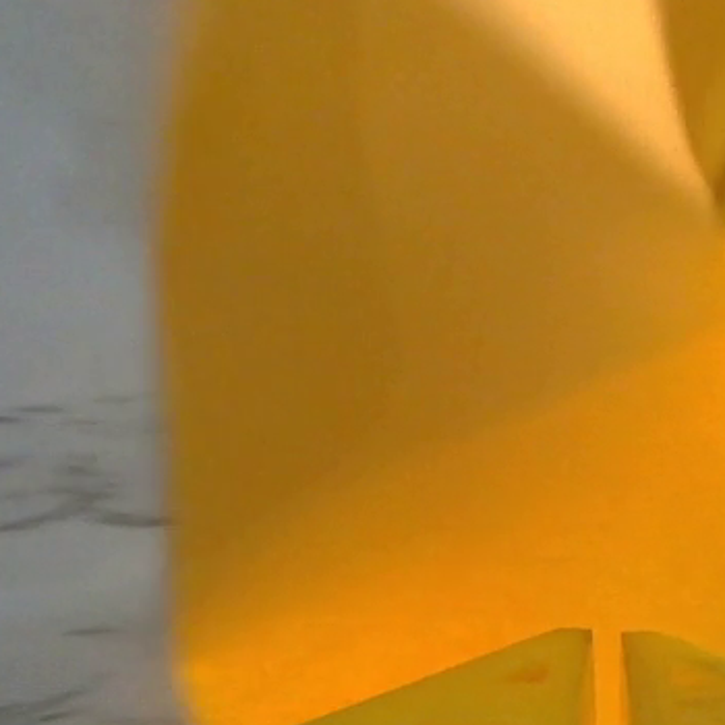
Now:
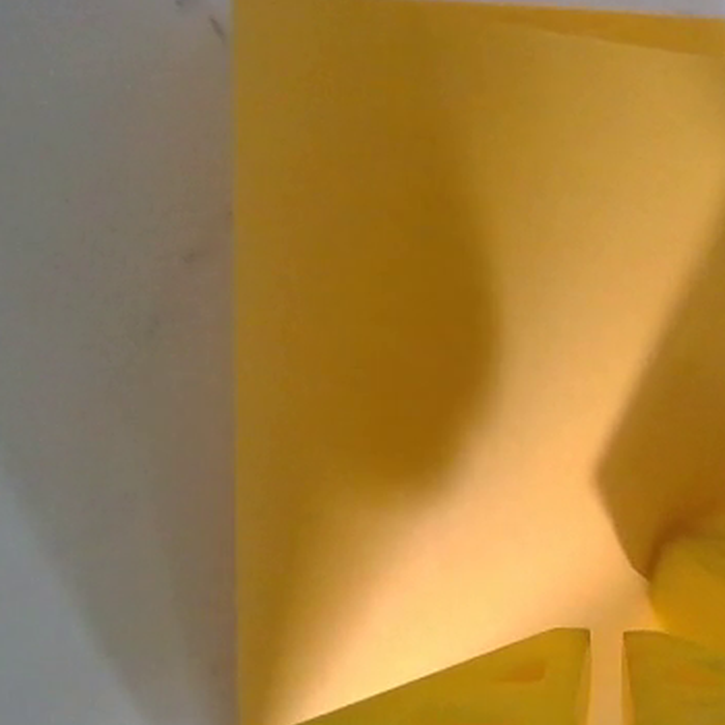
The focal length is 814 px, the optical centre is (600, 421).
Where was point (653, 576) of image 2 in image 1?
[715, 168]
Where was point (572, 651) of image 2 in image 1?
on the gripper
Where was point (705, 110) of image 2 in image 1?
out of view
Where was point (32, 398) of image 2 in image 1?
out of view
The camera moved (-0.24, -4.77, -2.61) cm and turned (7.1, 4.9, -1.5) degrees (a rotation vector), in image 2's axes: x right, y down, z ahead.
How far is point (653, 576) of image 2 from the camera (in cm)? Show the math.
In image 1: (715, 168)
Lens distortion: small
Corrected for the turn = (715, 168) rotated by (-7.1, -4.9, 1.5) degrees = (647, 279)
Disparity in y = 279 - 576 = -297 px
Pixels from centre = 279 - 421 = -142 px
Depth = (focal length * move down - pixels from centre * move ahead) / disparity = (814 * (-4.77) - (-142) * (-2.61)) / (-297) = (-3882.78 - 370.62) / (-297) = -4253.4 / (-297) = 14.3 cm
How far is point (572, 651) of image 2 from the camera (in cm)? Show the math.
In image 1: it moves with the camera, so can't triangulate
Depth ≈ 8.3 cm
